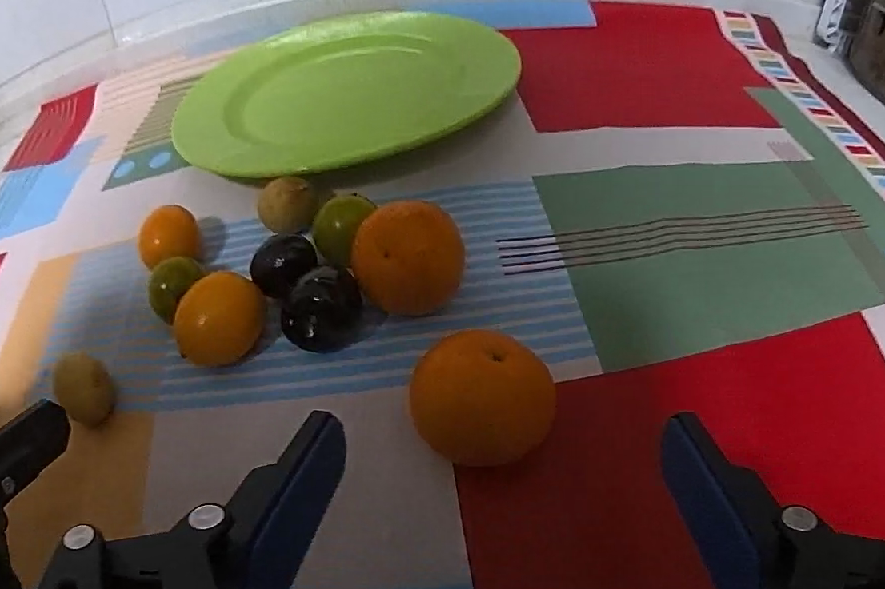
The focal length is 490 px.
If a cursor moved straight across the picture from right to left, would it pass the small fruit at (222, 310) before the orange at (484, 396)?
no

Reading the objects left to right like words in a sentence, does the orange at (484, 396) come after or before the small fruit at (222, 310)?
after

